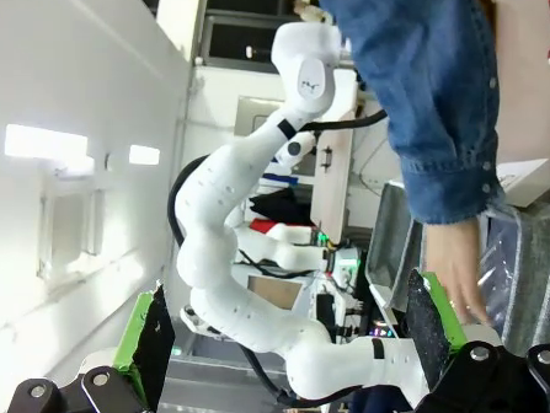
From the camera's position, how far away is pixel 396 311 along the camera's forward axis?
739 millimetres

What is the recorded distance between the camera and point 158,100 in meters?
4.24

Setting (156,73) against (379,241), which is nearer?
(379,241)

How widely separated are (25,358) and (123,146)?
192.9cm

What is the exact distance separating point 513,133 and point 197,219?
0.50 meters

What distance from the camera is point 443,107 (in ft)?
1.23

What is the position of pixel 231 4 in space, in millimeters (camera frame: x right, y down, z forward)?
(-504, -2352, 4833)

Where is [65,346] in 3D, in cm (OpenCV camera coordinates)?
(-139.3, 94.6, 267.6)

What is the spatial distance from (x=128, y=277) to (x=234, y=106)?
2.35 metres

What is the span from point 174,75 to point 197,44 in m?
0.66

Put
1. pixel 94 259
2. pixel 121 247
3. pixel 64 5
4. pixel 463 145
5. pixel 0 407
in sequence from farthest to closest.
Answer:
pixel 121 247
pixel 94 259
pixel 64 5
pixel 0 407
pixel 463 145

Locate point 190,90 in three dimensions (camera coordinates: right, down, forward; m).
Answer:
(-1.011, -1.376, 5.130)

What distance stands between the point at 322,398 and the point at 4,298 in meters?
1.82

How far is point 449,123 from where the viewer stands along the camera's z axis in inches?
14.90

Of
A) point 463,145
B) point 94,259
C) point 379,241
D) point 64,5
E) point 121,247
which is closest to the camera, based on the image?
point 463,145

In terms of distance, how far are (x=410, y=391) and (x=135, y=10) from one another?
3.47 metres

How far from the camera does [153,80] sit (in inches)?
158.83

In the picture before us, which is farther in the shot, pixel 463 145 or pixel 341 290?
pixel 341 290

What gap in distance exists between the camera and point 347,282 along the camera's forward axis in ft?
6.71

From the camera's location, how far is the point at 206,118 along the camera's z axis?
5.18 m

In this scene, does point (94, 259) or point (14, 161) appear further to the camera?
point (94, 259)

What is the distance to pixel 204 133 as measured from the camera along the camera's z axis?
521.8 centimetres

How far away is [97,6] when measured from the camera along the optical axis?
8.701ft
